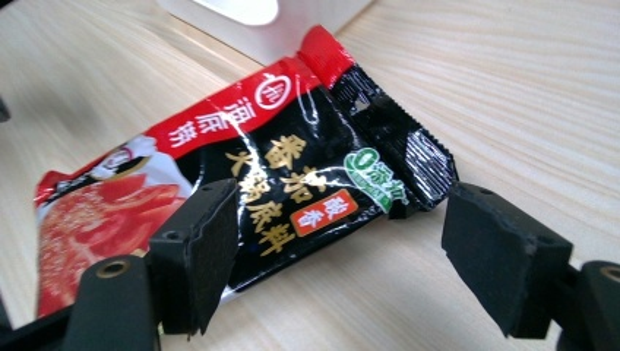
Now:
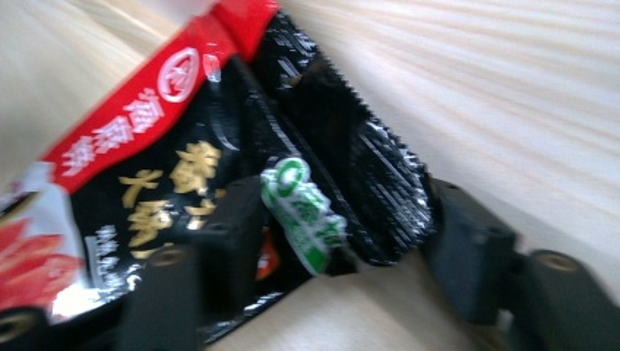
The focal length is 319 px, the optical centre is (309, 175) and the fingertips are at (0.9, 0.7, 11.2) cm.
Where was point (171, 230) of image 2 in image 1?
[271, 193]
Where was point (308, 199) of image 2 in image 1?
[381, 170]
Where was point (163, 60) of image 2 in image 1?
[257, 82]
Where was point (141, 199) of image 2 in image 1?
[244, 171]
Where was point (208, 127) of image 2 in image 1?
[296, 127]
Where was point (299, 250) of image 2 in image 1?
[374, 198]
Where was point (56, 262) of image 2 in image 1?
[178, 202]
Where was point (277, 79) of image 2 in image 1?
[352, 103]
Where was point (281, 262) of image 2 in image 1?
[358, 207]
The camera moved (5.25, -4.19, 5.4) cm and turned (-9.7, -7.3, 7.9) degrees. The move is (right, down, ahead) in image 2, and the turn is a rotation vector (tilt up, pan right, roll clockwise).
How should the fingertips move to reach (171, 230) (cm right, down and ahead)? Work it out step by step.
In image 1: (271, 193)
Lens distortion: small
With the camera's turn undone = (271, 193) rotated by (9.7, 7.3, -7.9) degrees = (311, 141)
Shift in x = 311 − 171 = 140 px
Pixels from centre = 311 − 309 = 2 px
Depth = (focal length × move right − pixels from centre × move ahead) / shift = (319 × 5.25 − 2 × 5.4) / 140 = (1674.75 − 10.8) / 140 = 1663.95 / 140 = 11.9 cm
Right of the camera = (x − centre x) × depth / focal length = (171 − 309) × 11.9 / 319 = -5.1 cm
Down from the camera = (y − centre y) × depth / focal length = (230 − 175) × 11.9 / 319 = 2.1 cm
Offset = (right, down, depth) − fingertips = (-5.1, 2.1, 11.9) − (0.9, 0.7, 11.2) = (-6.0, 1.4, 0.7) cm
Between the fingers? no
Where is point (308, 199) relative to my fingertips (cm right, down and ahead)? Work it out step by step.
In image 1: (381, 170)
Lens distortion: small
With the camera's turn undone = (381, 170) rotated by (9.7, 7.3, -7.9) degrees = (422, 101)
Shift in x = 422 − 308 = 114 px
Pixels from centre = 422 − 309 = 113 px
Depth = (focal length × move right − pixels from centre × move ahead) / shift = (319 × 5.25 − 113 × 5.4) / 114 = (1674.75 − 610.2) / 114 = 1064.55 / 114 = 9.3 cm
Right of the camera = (x − centre x) × depth / focal length = (308 − 309) × 9.3 / 319 = 0.0 cm
Down from the camera = (y − centre y) × depth / focal length = (199 − 175) × 9.3 / 319 = 0.7 cm
Offset = (right, down, depth) − fingertips = (0.0, 0.7, 9.3) − (0.9, 0.7, 11.2) = (-0.9, 0.0, -1.9) cm
Between the fingers? yes
